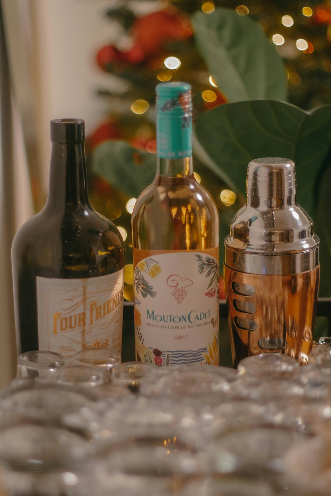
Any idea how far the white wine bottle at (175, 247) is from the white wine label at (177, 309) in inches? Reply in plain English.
The white wine bottle at (175, 247) and the white wine label at (177, 309) sit about 2.6 inches from each other.
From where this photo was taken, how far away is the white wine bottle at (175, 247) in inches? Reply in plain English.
From the lens, the white wine bottle at (175, 247) is about 28.2 inches away.
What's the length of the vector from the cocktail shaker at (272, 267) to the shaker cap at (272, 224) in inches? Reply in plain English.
The real-world distance between the cocktail shaker at (272, 267) and the shaker cap at (272, 224) is approximately 1.5 inches.
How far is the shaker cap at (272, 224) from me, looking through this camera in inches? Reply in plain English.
The shaker cap at (272, 224) has a depth from the camera of 26.4 inches.
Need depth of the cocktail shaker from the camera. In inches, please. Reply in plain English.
In this image, the depth of the cocktail shaker is roughly 26.3 inches.
